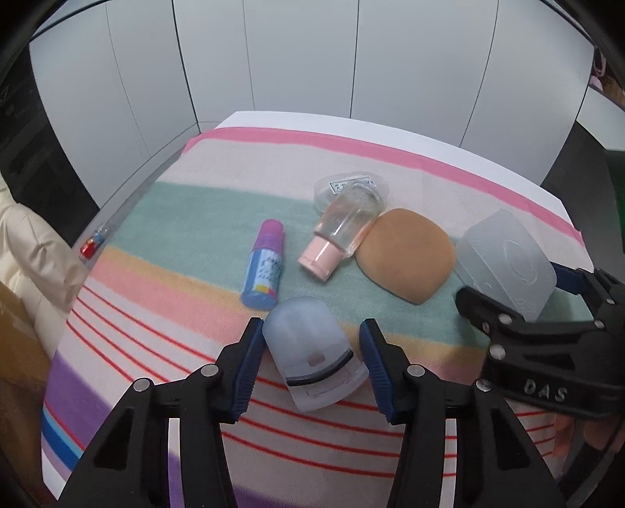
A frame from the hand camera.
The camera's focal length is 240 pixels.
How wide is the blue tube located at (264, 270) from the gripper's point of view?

~1.9 cm

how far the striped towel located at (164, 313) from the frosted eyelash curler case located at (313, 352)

~9.7 cm

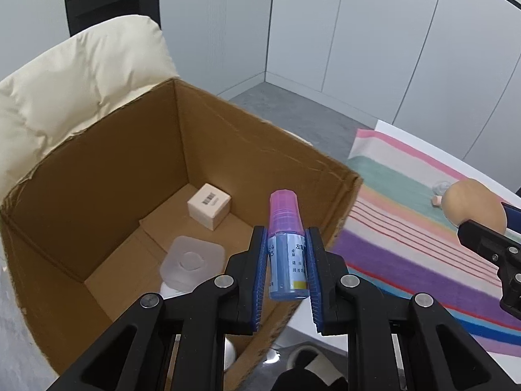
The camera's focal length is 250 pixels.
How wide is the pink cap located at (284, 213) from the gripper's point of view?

~1.5 cm

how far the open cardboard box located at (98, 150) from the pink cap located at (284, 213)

~25.4 cm

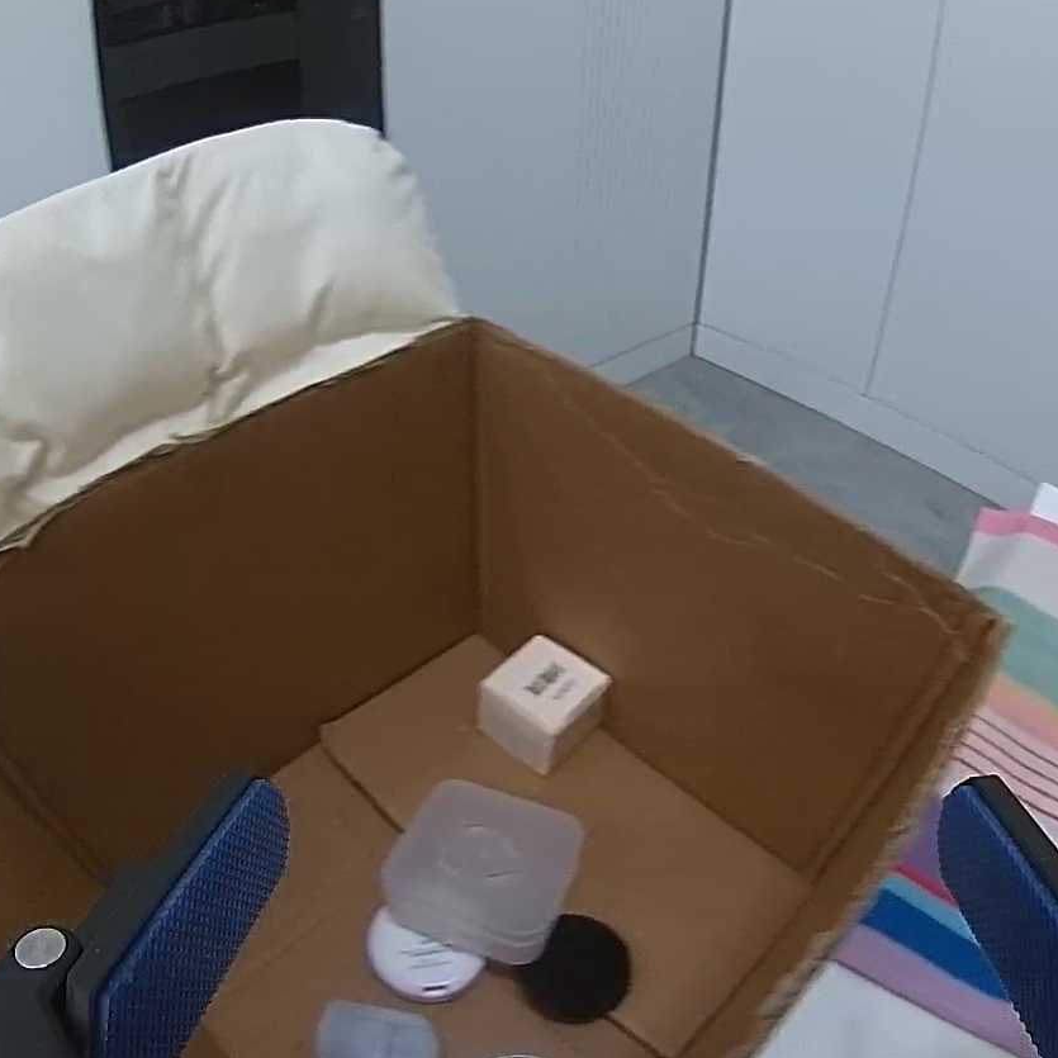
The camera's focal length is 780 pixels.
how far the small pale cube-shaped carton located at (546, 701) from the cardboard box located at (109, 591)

~22.4 cm

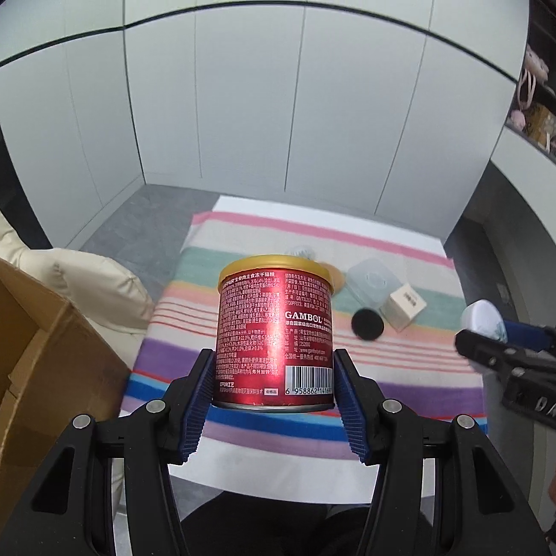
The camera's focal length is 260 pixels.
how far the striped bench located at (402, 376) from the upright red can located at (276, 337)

~32.3 cm

